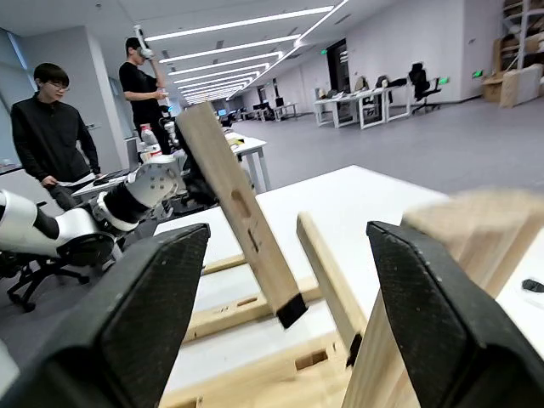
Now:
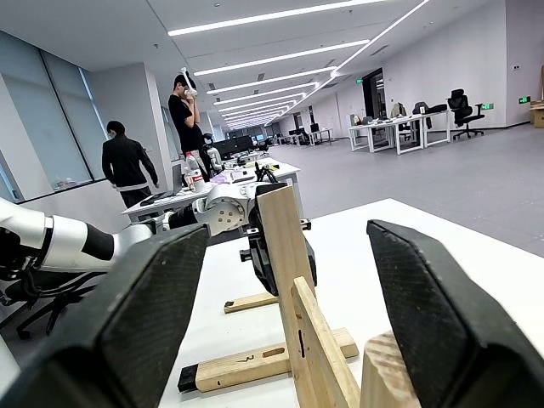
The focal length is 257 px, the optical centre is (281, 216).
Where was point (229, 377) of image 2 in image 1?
[205, 328]
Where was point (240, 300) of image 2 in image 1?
[212, 264]
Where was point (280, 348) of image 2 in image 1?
[252, 297]
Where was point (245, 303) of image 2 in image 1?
[216, 265]
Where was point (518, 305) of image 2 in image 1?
hidden
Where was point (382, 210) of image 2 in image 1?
[346, 175]
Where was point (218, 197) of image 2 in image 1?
moved
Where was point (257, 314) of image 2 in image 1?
[228, 273]
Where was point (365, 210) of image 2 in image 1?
[330, 176]
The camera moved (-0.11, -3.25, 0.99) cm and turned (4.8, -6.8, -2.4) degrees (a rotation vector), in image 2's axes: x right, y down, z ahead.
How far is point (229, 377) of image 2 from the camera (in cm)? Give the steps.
Match in image 1: (205, 328)
Lens distortion: small
Corrected for the turn = (205, 328) rotated by (-4.8, 6.8, 2.4) degrees = (230, 348)
Shift in y = 348 − 377 = -29 px
Pixels from centre = 348 − 216 = 132 px
Depth = (focal length × move down − pixels from centre × move ahead) ÷ shift = (257 × (-3.25) − 132 × 0.99) ÷ (-29) = (-835.25 − 130.68) ÷ (-29) = -965.93 ÷ (-29) = 33.3 cm
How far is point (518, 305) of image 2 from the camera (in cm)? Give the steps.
Match in image 1: hidden, so can't triangulate
Depth by eye ≈ 33.7 cm
